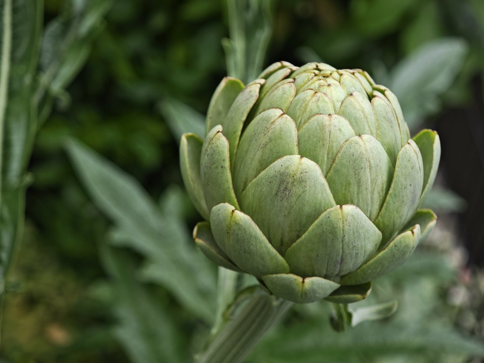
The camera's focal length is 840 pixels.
Edge to edge, how wide is the artichoke?
3.7 inches
Distance of the artichoke leaf seen at (401, 191) from the lens?
11.6 inches
Find the depth of the artichoke.
11.3 inches
Estimate the real-world distance between the artichoke seen at (309, 182) and the artichoke leaf seen at (401, 191).
1.3 inches
